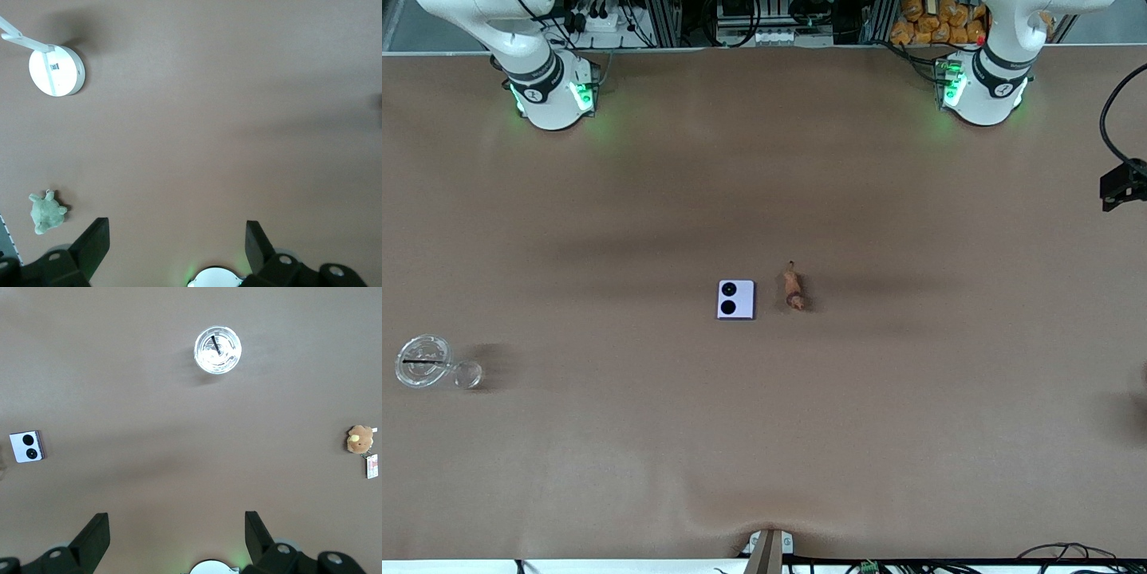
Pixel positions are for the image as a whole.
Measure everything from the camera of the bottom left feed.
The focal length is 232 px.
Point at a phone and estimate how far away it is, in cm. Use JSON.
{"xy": [26, 446], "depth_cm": 64.5}
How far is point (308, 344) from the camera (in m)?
0.61
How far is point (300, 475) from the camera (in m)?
0.68
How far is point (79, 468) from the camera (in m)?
0.67
